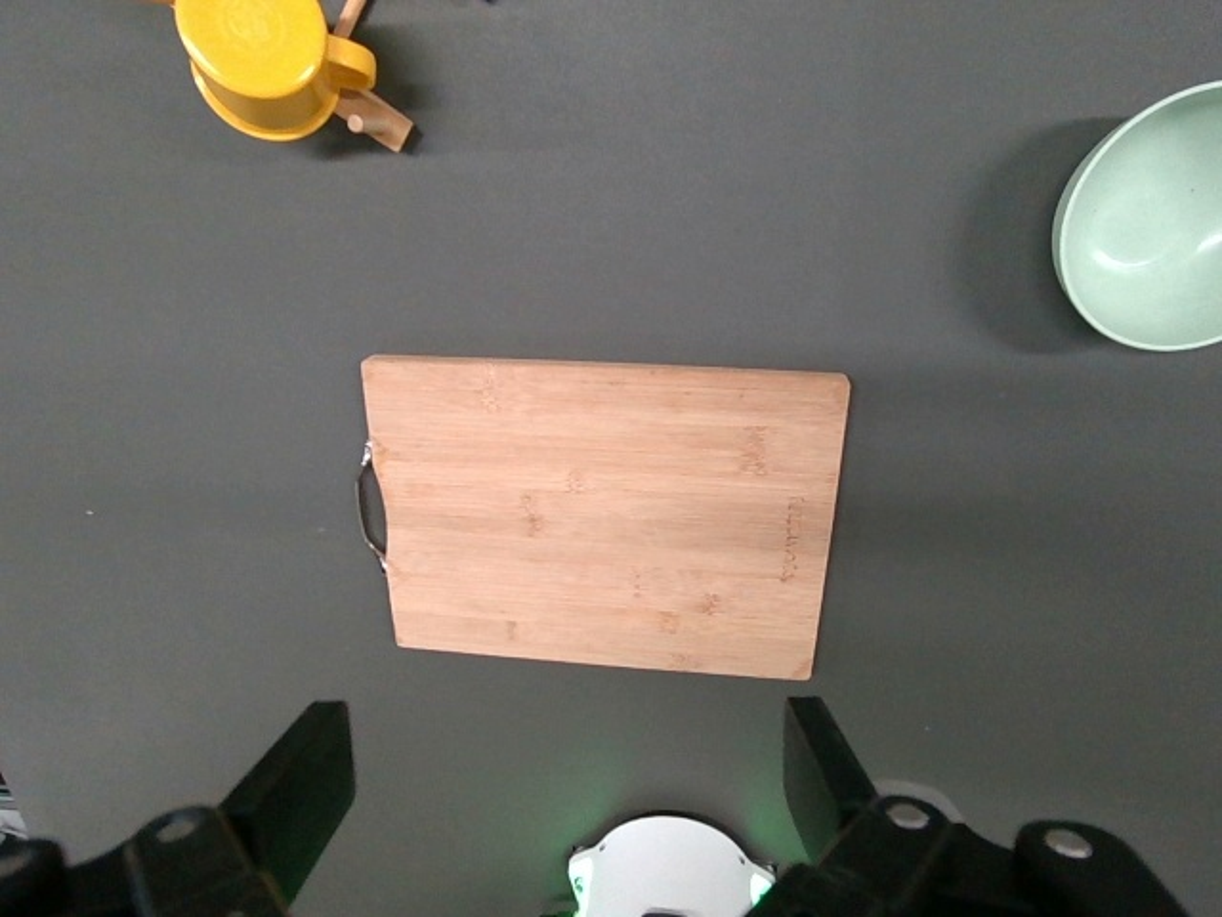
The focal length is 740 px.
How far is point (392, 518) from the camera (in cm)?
55.6
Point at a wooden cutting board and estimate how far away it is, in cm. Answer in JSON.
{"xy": [600, 514], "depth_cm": 53.4}
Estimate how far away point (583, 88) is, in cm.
44.3
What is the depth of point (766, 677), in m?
0.569
